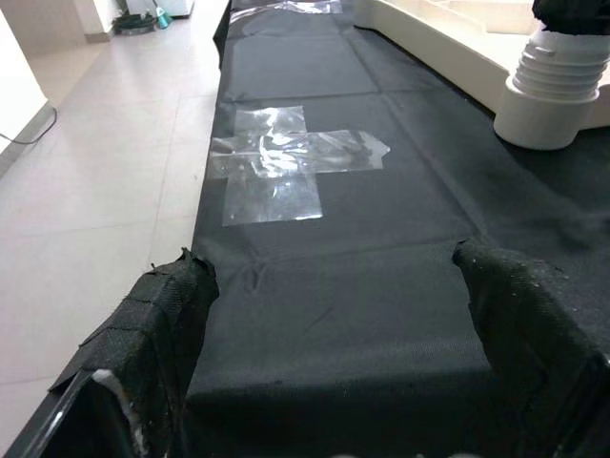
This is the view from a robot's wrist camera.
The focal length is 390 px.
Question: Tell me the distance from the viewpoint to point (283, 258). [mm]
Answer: Roughly 201 millimeters.

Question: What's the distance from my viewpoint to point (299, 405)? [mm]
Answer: It's roughly 148 millimeters from the lens.

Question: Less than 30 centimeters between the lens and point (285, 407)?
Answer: Yes

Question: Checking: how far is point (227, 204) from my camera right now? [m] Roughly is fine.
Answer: 0.24 meters.

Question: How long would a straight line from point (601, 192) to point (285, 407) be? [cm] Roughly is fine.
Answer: Around 23 centimeters, point to point.

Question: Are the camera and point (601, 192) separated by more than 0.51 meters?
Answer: No

